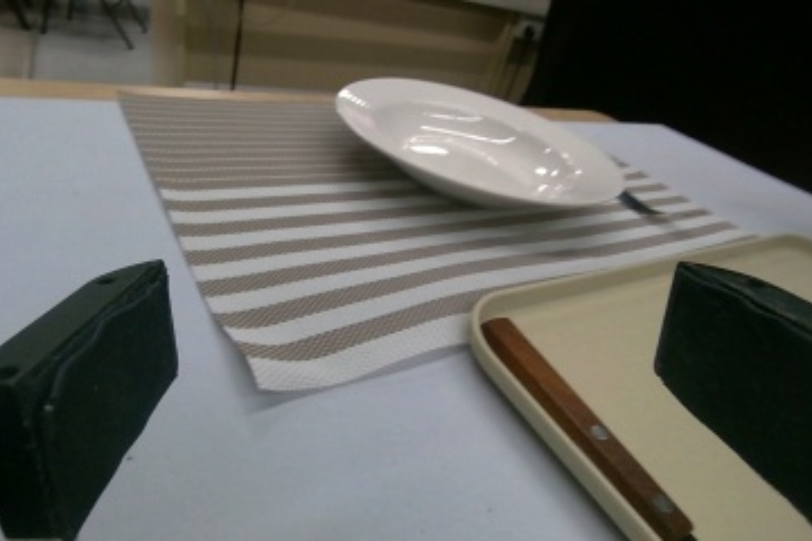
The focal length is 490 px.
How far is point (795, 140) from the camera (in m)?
0.997
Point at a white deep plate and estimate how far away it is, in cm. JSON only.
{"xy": [488, 152], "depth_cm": 40.7}
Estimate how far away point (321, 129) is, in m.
0.389
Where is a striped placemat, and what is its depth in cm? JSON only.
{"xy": [343, 262], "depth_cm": 24.3}
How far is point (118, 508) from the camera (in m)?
0.132
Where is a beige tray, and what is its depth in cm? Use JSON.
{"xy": [587, 318], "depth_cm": 24.7}
